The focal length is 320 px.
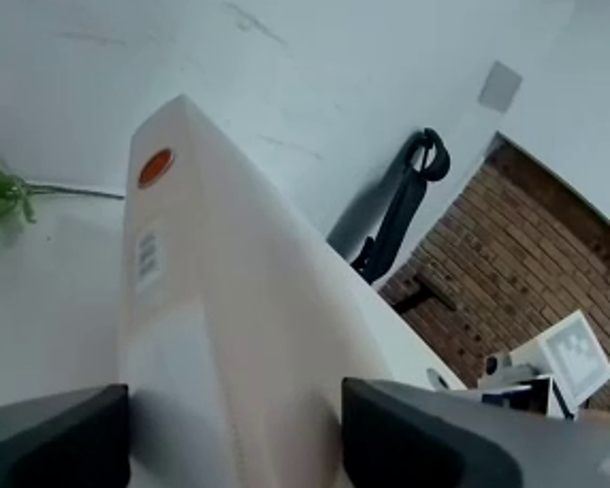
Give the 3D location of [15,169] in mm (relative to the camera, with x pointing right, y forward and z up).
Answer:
(-333, 275, 87)

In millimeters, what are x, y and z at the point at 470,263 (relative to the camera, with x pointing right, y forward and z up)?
(910, 1727, -108)

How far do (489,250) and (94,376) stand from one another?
1.87m

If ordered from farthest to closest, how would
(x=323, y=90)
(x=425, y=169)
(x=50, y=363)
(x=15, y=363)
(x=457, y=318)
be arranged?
1. (x=457, y=318)
2. (x=425, y=169)
3. (x=323, y=90)
4. (x=50, y=363)
5. (x=15, y=363)

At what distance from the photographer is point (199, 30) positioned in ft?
1.10

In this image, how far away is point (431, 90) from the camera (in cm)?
98.0

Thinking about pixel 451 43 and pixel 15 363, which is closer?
pixel 15 363

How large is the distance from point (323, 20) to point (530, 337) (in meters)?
1.84

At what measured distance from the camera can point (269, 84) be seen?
48.7 centimetres

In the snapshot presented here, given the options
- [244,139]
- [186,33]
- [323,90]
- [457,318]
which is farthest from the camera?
[457,318]

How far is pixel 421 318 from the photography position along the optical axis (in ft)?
6.16

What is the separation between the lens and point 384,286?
1971mm

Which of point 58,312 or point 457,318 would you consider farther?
point 457,318

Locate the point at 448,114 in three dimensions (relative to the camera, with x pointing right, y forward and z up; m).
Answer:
(0.612, 1.263, 0.529)

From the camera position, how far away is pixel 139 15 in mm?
272

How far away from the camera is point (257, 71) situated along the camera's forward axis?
44.9cm

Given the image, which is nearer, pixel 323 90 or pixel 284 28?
pixel 284 28

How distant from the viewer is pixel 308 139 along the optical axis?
2.239 ft

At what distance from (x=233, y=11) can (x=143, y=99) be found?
0.17m

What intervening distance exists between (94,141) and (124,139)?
0.134 feet

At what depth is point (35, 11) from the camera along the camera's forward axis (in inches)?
7.51

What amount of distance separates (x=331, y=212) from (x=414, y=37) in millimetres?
575

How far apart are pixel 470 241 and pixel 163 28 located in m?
1.79
